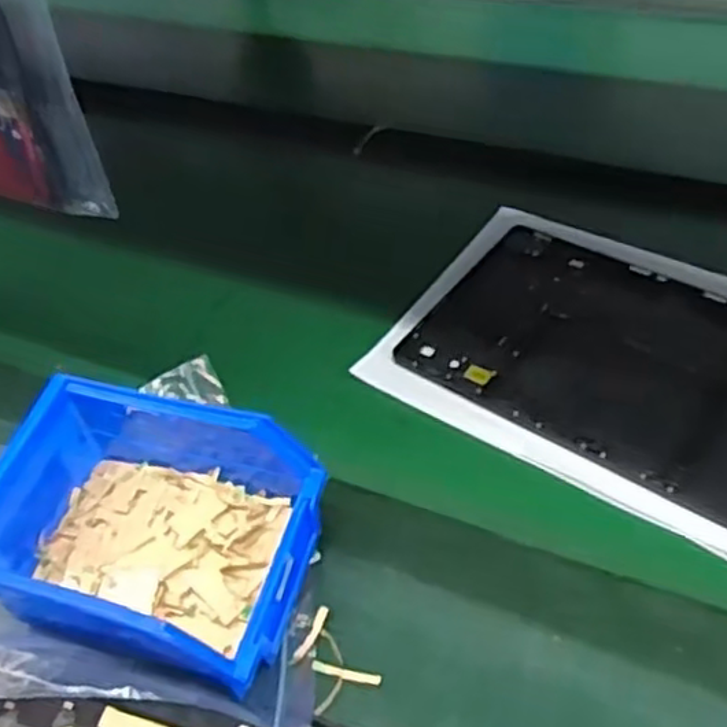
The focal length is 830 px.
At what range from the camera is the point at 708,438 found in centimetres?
46.4

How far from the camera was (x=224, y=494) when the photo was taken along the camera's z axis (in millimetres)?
426

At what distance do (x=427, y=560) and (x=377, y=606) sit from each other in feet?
0.12

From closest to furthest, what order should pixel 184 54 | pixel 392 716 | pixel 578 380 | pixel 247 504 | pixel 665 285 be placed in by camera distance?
1. pixel 392 716
2. pixel 247 504
3. pixel 578 380
4. pixel 665 285
5. pixel 184 54

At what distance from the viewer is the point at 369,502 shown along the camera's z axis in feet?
1.48

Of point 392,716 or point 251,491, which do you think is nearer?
point 392,716

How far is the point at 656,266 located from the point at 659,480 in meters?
0.18

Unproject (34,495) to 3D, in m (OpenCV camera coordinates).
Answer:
(-0.163, 0.065, 0.417)

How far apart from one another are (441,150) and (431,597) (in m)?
0.93

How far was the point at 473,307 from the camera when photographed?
0.54 meters

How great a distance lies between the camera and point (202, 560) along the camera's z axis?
0.40 m

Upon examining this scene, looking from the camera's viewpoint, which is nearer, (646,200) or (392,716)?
(392,716)

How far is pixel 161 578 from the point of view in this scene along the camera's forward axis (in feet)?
1.31

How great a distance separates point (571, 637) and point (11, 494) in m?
0.27

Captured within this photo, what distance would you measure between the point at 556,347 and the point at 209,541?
9.56 inches

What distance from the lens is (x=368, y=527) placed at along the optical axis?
0.44m

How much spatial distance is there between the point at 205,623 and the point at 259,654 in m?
0.04

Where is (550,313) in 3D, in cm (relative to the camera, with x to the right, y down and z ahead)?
(12.1, -3.3, 53.9)

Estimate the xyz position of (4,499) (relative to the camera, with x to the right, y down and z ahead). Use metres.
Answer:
(-0.170, 0.064, 0.398)

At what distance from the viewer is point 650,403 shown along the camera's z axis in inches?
19.09

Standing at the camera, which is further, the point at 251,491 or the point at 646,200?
the point at 646,200

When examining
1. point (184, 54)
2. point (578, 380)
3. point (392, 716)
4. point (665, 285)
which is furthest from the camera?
point (184, 54)

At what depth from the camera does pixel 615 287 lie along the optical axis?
55.2 cm
